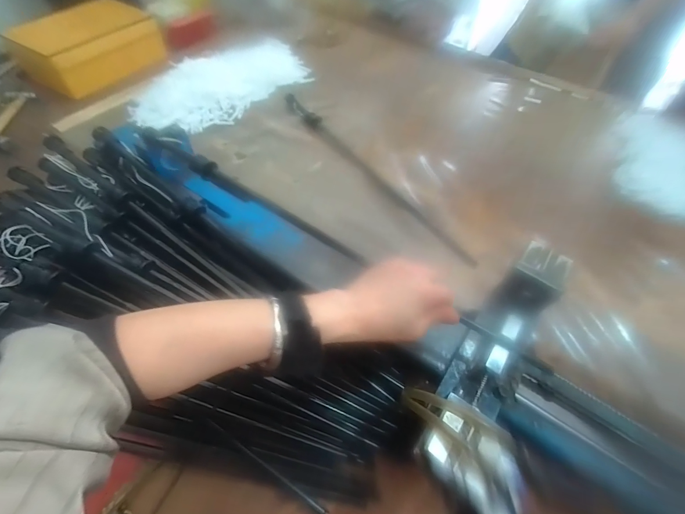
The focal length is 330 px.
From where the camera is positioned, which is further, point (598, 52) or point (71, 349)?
point (598, 52)

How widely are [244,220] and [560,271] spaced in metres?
0.410

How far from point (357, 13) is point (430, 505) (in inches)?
60.63

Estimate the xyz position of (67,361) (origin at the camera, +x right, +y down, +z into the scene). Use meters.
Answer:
(-0.155, 0.059, 0.186)

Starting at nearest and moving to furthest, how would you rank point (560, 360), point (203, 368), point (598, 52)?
point (203, 368)
point (560, 360)
point (598, 52)

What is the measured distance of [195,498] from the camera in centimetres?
35.1

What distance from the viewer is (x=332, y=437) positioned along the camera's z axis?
391mm

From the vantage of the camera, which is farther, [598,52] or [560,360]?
[598,52]

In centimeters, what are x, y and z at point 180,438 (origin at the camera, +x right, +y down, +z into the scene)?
(-17.9, 20.0, 36.4)

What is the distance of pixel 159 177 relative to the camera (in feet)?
1.598

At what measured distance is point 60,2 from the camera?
0.862 m

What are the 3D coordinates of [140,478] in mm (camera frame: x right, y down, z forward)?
(-218, 239, 357)

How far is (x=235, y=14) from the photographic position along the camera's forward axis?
112.9 cm

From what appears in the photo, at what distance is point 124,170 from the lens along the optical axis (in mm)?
514

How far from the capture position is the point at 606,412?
36.0cm

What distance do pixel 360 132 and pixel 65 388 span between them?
71.4cm

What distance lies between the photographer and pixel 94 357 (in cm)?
19.7

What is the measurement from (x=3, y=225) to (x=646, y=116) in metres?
1.382

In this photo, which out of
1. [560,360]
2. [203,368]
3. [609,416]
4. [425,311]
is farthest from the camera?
[560,360]

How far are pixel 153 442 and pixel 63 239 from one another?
258 mm

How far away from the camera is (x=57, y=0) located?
33.65 inches

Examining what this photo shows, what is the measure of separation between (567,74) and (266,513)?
3.800ft

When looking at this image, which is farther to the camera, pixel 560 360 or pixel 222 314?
pixel 560 360
